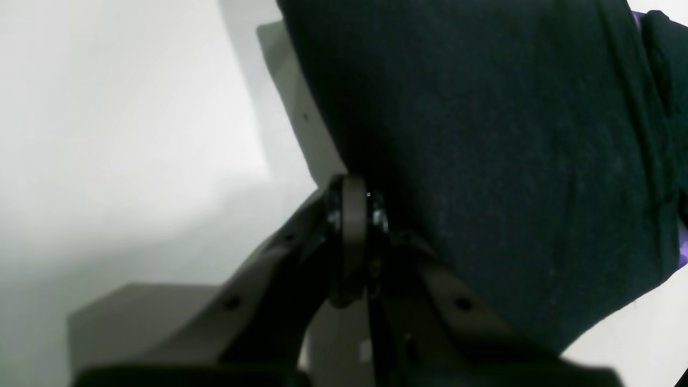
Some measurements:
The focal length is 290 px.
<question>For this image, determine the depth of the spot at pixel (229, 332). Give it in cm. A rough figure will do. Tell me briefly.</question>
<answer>The spot at pixel (229, 332) has a depth from the camera of 6 cm.</answer>
